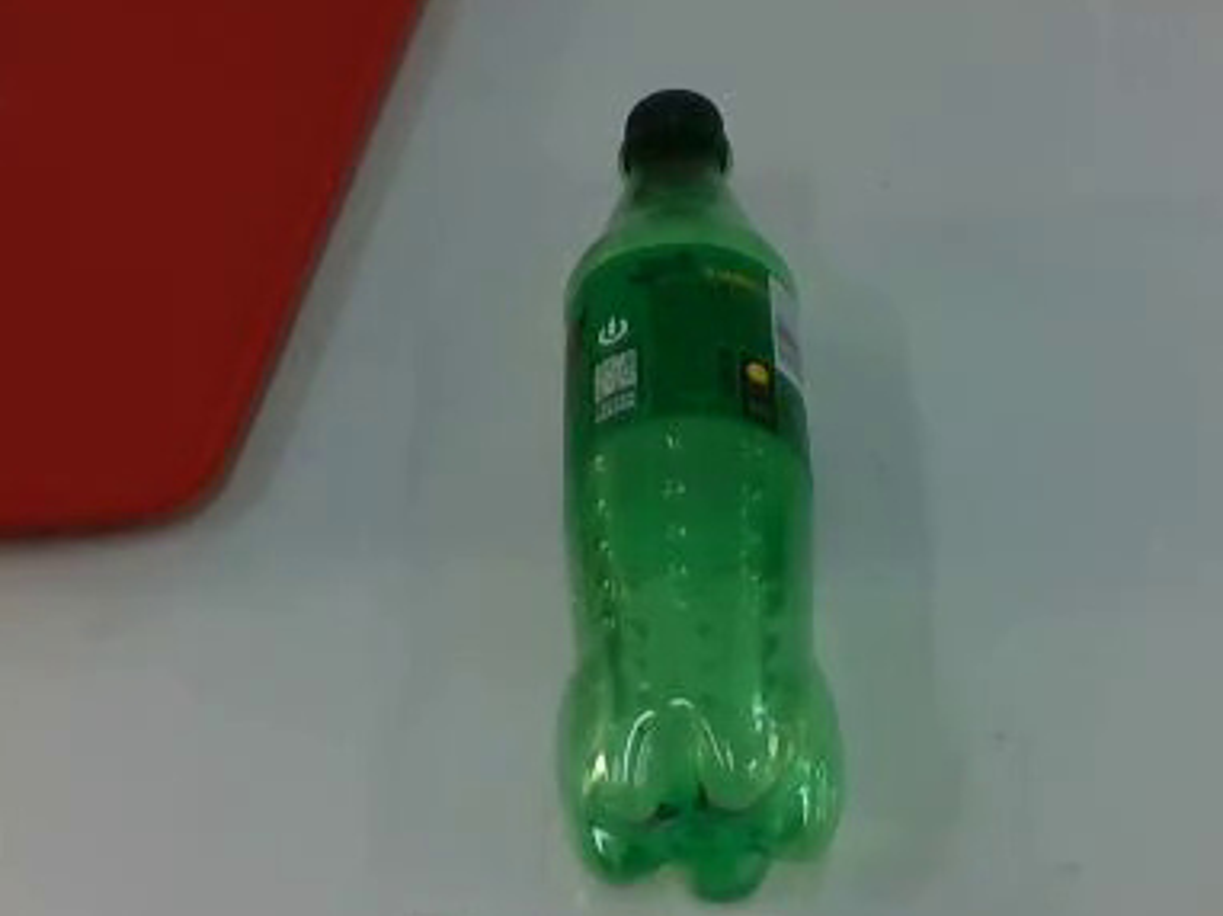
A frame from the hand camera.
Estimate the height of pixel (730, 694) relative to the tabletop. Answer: Its height is 42 millimeters.
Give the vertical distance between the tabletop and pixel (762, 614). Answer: It's 44 millimeters up.
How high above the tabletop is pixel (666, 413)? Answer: It's 61 millimeters up.
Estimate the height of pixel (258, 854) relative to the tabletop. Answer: It's 0 millimeters up.
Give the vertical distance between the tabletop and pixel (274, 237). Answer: It's 0 millimeters up.
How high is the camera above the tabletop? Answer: It's 390 millimeters up.
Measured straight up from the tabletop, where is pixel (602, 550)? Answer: Its height is 45 millimeters.
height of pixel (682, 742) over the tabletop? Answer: Its height is 38 millimeters.
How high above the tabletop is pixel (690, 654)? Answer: Its height is 46 millimeters.
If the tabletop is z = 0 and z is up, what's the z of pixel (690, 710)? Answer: Its height is 41 millimeters.
